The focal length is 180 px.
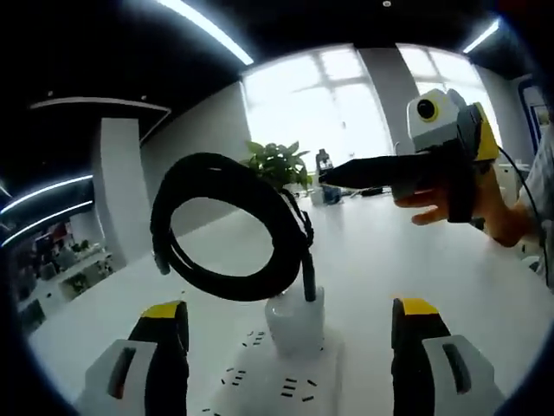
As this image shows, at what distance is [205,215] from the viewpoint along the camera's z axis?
2.737 meters

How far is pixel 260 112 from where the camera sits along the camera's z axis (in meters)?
2.101

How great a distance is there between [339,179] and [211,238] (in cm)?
67.3

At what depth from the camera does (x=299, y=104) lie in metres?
1.969

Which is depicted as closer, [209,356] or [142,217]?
[209,356]

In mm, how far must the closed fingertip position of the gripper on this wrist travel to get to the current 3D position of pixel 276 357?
60

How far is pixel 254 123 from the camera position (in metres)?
2.159

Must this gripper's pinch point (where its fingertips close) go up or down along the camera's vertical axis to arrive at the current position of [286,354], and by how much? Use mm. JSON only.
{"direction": "down", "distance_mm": 57}

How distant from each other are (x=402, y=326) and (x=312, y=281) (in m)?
0.059

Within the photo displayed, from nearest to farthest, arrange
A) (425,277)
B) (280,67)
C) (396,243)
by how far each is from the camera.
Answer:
1. (425,277)
2. (396,243)
3. (280,67)

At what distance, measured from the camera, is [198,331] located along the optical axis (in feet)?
0.632

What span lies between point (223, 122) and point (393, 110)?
7.435 ft

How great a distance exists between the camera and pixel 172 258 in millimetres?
102

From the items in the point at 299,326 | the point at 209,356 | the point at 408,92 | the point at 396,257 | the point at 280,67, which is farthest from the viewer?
the point at 280,67

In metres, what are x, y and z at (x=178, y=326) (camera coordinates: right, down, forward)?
(-0.053, 0.053, 0.067)

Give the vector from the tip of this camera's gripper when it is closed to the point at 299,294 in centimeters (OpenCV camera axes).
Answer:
(1.2, 0.2, -0.6)

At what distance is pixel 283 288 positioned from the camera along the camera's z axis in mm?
109

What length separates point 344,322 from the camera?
0.168 metres

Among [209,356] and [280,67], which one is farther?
[280,67]

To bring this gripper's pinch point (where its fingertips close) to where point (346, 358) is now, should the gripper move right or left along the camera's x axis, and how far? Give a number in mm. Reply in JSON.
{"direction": "right", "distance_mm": 57}

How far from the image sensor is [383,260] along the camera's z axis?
0.263 meters

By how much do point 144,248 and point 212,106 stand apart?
2.344 m

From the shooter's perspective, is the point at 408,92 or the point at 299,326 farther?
the point at 408,92

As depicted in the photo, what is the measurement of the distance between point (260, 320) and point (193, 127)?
2.989 m

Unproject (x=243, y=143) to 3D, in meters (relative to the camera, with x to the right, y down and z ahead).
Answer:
(-0.554, -0.987, 2.257)

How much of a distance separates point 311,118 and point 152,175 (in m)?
2.981

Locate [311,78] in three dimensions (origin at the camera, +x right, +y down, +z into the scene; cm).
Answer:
(33.0, -177.3, 182.7)
